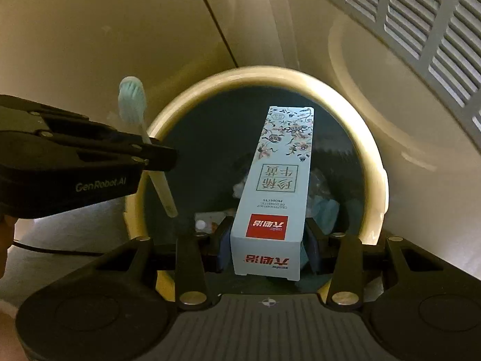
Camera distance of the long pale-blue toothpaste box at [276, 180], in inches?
about 5.7 inches
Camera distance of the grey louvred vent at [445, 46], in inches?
about 3.5 inches
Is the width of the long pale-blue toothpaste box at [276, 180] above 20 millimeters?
yep
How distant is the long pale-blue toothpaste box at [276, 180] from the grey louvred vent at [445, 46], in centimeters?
about 11.3 centimeters
